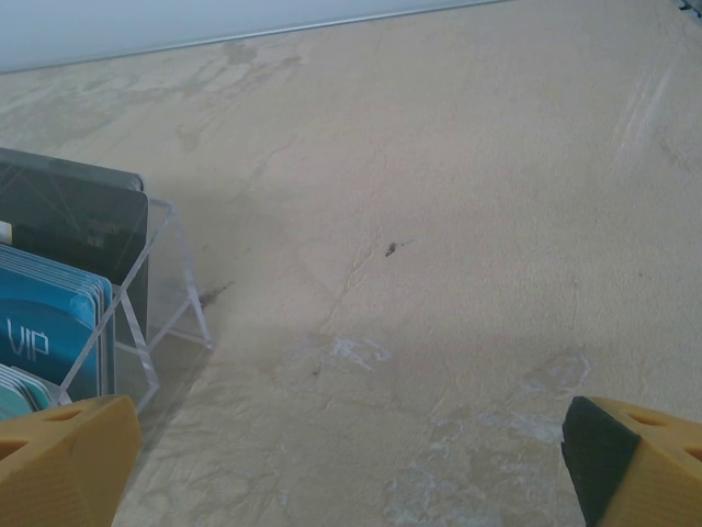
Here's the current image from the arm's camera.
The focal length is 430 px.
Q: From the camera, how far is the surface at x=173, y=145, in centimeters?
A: 28.8 centimeters
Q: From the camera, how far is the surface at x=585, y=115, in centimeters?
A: 24.9 centimeters
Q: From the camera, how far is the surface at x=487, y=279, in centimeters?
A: 19.0 centimeters
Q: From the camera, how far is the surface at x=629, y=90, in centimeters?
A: 25.8 centimeters
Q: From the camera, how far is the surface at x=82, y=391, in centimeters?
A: 13.7 centimeters
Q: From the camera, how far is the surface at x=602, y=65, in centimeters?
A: 27.8 centimeters
